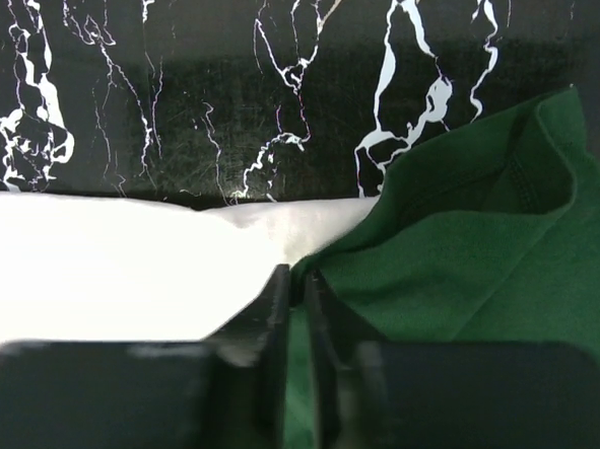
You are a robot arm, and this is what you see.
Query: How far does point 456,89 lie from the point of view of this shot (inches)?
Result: Somewhere near 7.4 in.
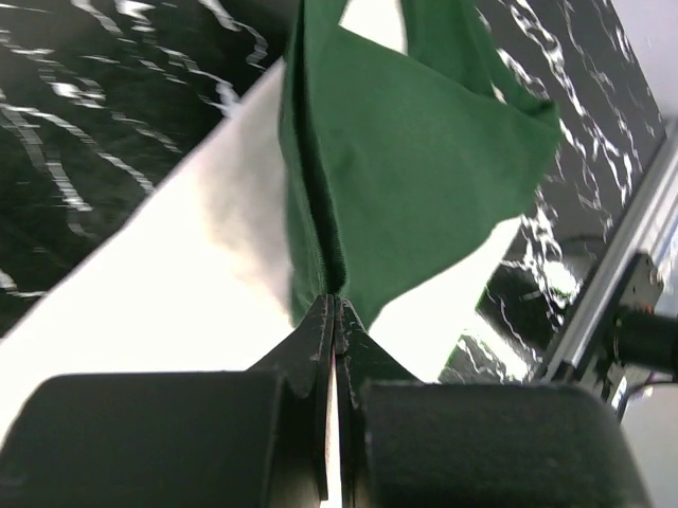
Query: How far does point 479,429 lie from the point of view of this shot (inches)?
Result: Somewhere near 1.2 in.
